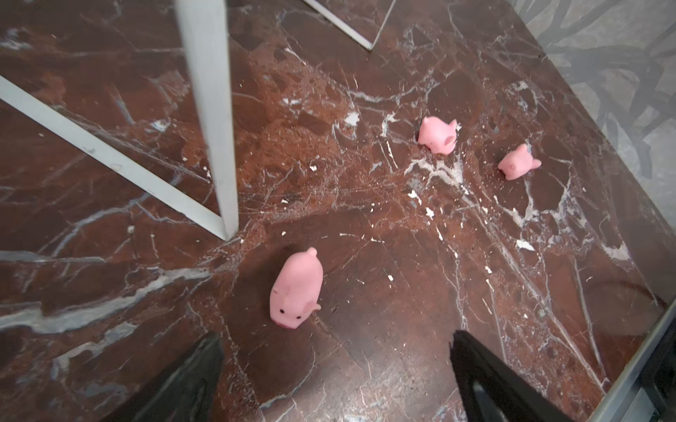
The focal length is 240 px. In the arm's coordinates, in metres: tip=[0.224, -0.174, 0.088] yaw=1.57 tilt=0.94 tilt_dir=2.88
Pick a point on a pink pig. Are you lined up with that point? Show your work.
Pink pig: at (294, 295)
Going straight down, the gripper lands at: (294, 338)
Gap right in the picture ≈ -0.007 m
Gap up in the picture ≈ 0.025 m
Picture right, in the arm's axes = (cos(yaw), sin(yaw)) = (cos(1.57), sin(1.57)) = (0.001, 1.000)
Picture up, in the arm's axes = (-sin(yaw), cos(yaw)) = (-1.000, 0.001)
Move = gap right × picture right + gap up × picture up = -0.007 × (0.001, 1.000) + 0.025 × (-1.000, 0.001) = (-0.025, -0.007) m
Goal = tip + move = (0.224, -0.174) + (-0.025, -0.007) = (0.199, -0.181) m
Length of the move = √((-0.025)² + (-0.007)²) = 0.026 m
Lined up (within 0.02 m)? 0.026 ≥ 0.02, so no
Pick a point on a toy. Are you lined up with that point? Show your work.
Toy: at (437, 136)
Going straight down, the gripper lands at: (294, 338)
Gap right in the picture ≈ 0.142 m
Gap up in the picture ≈ 0.186 m
Picture right, in the arm's axes = (cos(yaw), sin(yaw)) = (cos(1.57), sin(1.57)) = (0.001, 1.000)
Picture up, in the arm's axes = (-sin(yaw), cos(yaw)) = (-1.000, 0.001)
Move = gap right × picture right + gap up × picture up = 0.142 × (0.001, 1.000) + 0.186 × (-1.000, 0.001) = (-0.186, 0.142) m
Goal = tip + move = (0.224, -0.174) + (-0.186, 0.142) = (0.038, -0.032) m
Length of the move = √((-0.186)² + 0.142²) = 0.234 m
Lined up (within 0.02 m)? 0.234 ≥ 0.02, so no
